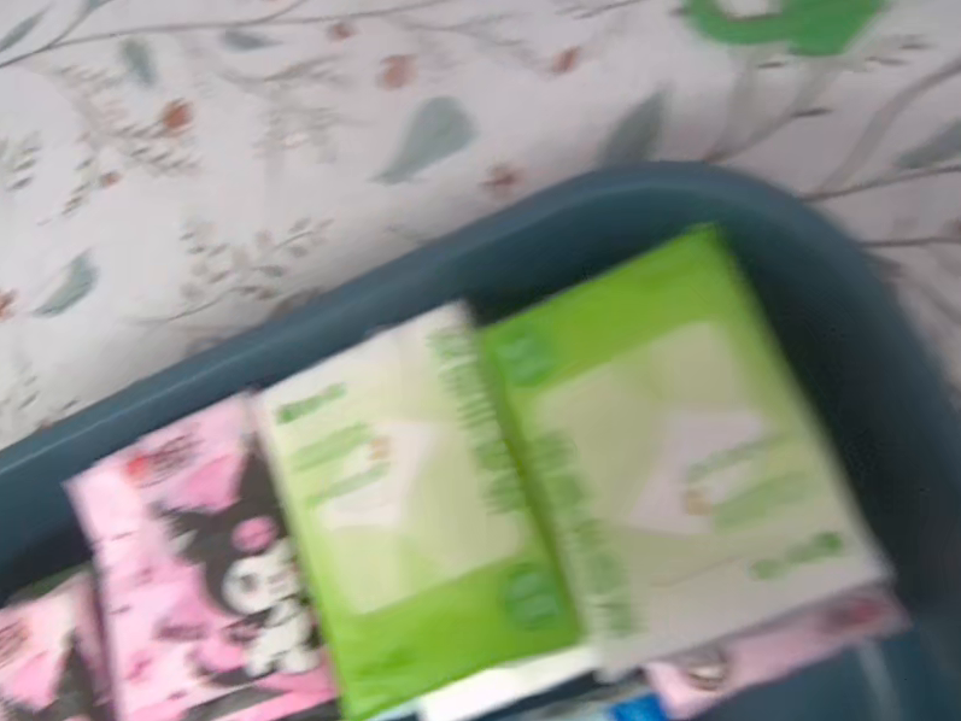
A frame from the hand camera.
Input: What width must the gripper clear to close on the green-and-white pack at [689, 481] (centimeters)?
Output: 5.3 cm.
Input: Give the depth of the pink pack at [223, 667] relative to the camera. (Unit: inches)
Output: 6.9 in.
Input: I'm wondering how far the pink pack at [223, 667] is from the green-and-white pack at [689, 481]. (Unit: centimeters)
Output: 10.3 cm.
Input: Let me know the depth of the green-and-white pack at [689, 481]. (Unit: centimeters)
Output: 15.7 cm.
